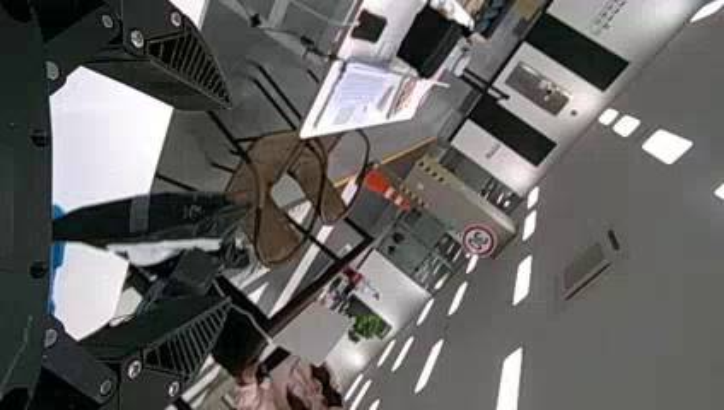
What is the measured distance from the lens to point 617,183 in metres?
4.595

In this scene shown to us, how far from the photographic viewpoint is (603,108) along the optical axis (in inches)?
304.75

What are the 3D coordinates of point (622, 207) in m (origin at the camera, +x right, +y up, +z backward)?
(2.826, -0.048, -3.993)

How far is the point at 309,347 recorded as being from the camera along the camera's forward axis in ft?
5.320

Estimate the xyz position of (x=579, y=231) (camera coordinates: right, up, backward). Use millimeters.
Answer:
(2708, -354, -4591)

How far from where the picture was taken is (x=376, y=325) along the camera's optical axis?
929.9 cm

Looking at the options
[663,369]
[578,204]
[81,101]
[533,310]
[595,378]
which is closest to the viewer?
[81,101]

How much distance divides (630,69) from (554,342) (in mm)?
6823

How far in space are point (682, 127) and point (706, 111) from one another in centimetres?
26.3

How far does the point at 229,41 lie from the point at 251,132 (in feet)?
2.131

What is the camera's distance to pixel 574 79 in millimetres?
7834

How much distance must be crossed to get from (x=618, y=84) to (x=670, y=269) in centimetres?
653.4

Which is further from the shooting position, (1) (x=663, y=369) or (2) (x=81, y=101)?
(1) (x=663, y=369)

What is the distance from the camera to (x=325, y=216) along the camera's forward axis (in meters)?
2.075

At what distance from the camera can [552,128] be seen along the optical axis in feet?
26.840

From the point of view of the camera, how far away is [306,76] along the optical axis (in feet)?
7.546

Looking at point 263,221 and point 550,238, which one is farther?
point 550,238

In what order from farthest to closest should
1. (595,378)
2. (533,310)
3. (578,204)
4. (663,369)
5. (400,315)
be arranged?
(400,315), (578,204), (533,310), (595,378), (663,369)

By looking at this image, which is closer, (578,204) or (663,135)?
(663,135)

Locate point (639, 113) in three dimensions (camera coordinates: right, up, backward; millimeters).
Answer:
(4294, 1394, -5686)

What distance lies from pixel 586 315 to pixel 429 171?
4923mm

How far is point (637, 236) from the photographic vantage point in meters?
3.316

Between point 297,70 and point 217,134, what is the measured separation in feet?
2.003
